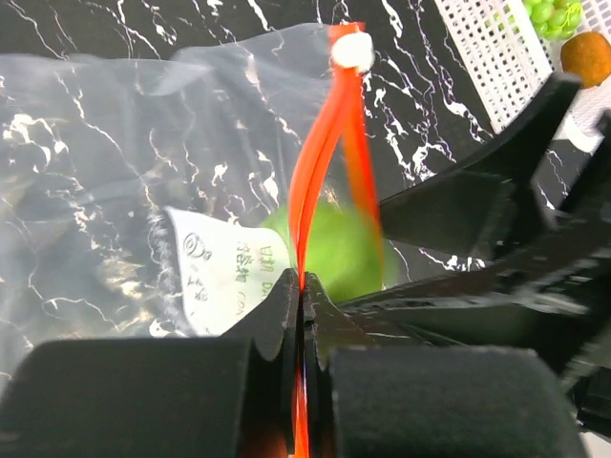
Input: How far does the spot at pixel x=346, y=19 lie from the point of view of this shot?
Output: 0.383 m
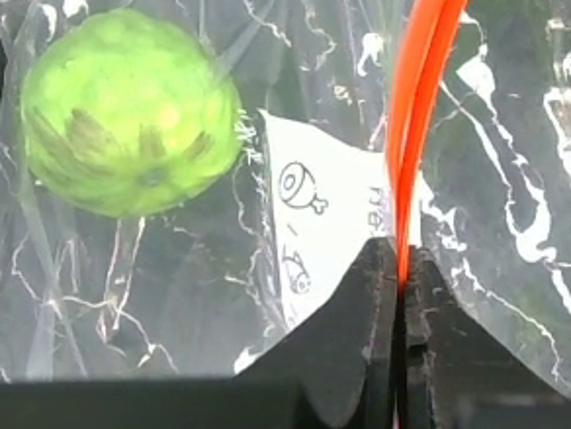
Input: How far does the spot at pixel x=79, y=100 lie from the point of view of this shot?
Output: 0.320 m
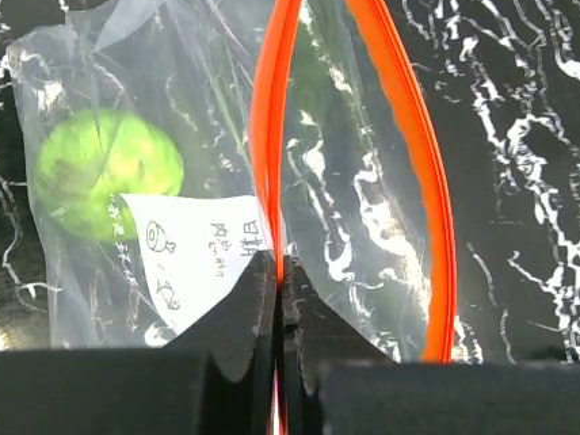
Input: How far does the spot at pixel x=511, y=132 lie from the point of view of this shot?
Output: 0.414 m
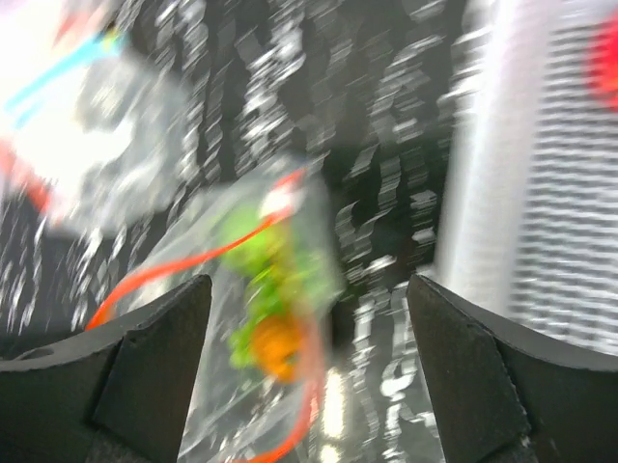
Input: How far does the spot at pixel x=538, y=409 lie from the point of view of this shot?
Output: 0.065 m
